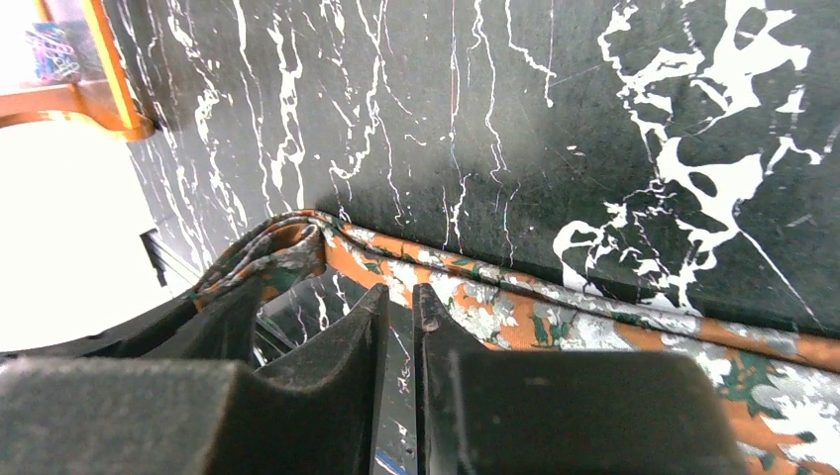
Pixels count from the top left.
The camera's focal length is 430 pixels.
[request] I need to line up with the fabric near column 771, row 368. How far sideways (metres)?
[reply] right by 0.115
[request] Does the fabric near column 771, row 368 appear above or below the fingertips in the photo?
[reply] below
